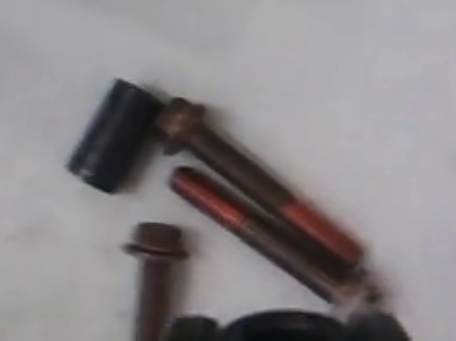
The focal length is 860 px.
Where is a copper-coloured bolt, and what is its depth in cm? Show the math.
Location: (182, 124)
Endpoints: (161, 113), (357, 242)
Size in pixels = √((357 − 161)² + (242 − 113)²) = 235 px
Physical size ≈ 7.3 cm
Distance from the camera = focal length × physical size / size in pixels = 860 × 7.3 / 235 = 26.7 cm
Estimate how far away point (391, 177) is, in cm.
26.8
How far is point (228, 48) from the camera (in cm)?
28.1
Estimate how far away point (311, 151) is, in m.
0.273
